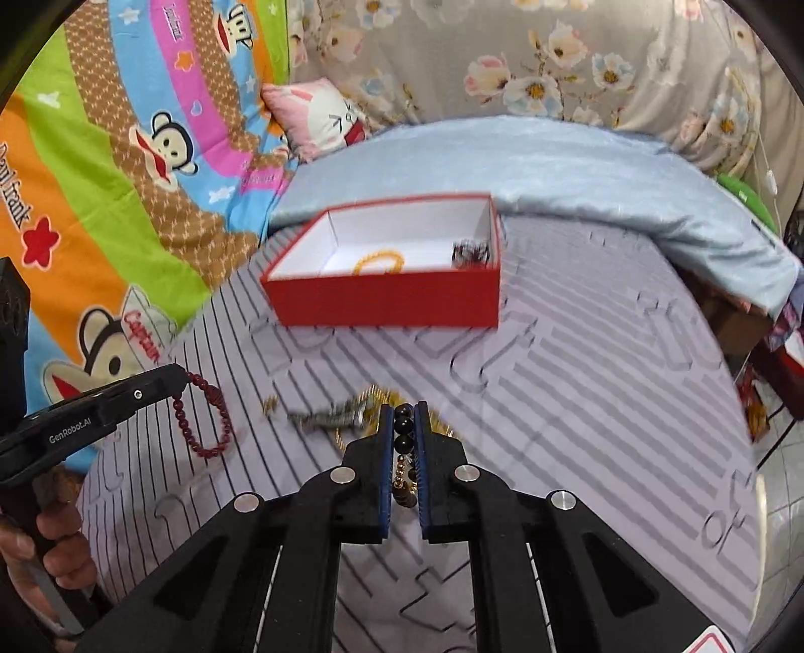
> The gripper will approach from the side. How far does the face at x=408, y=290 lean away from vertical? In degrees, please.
2 degrees
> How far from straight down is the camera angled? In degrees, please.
48 degrees
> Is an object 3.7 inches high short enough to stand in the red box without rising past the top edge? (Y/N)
N
